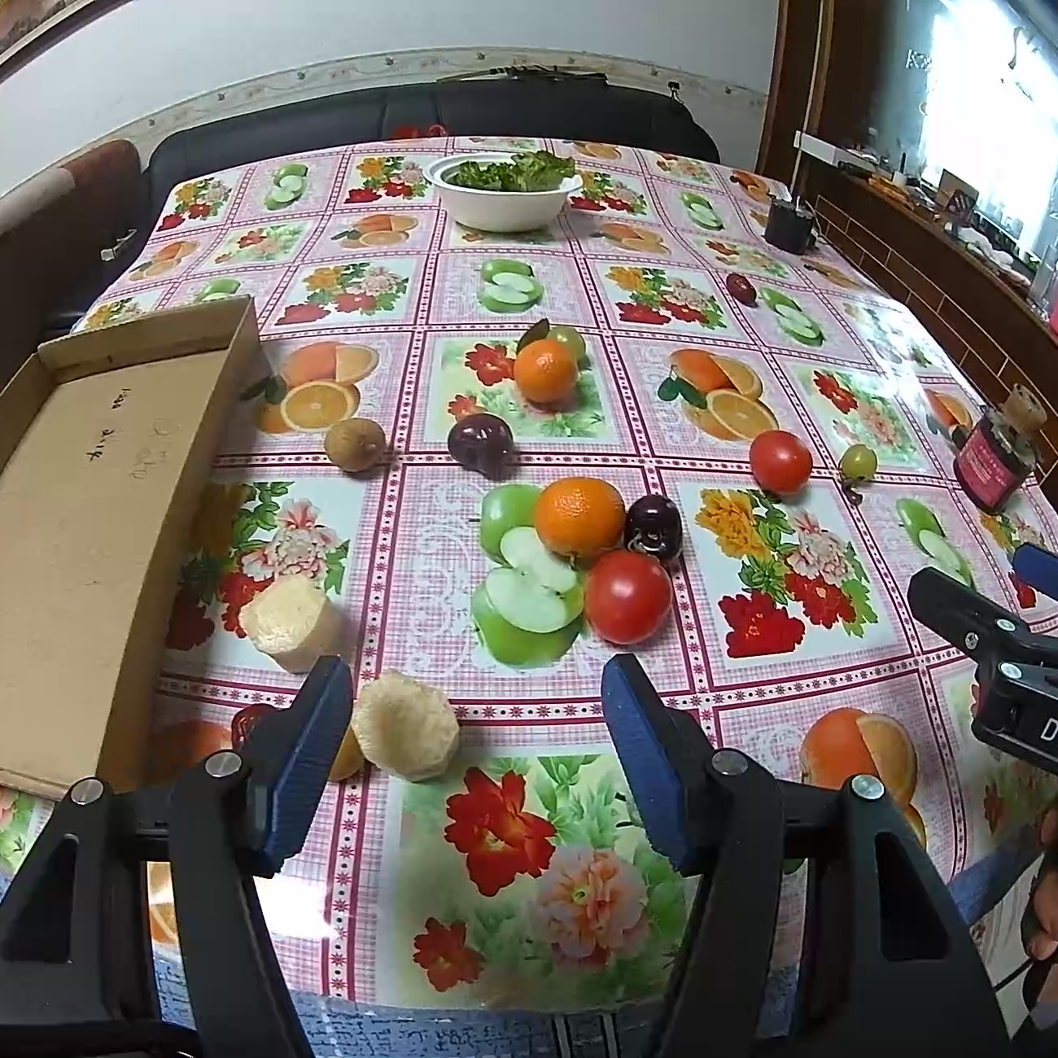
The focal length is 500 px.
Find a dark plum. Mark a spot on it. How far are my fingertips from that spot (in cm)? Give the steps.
Where the fingertips would meet: pixel (475, 664), depth ≈ 13.1 cm
Dark plum: pixel (480, 442), depth ≈ 21.9 cm
Ahead = object depth - fingertip depth = 21.9 - 13.1 = 8.8 cm
Right of the fingertips ≈ 0.2 cm
Down from the fingertips ≈ -7.5 cm
Total distance = √(ahead² + right² + down²) = √(8.8² + 0.2² + (-7.5)²) = 11.6 cm
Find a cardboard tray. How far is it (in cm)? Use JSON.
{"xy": [68, 659], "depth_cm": 16.1}
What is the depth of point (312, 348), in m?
0.299
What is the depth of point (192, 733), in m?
0.156
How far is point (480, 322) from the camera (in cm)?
31.3
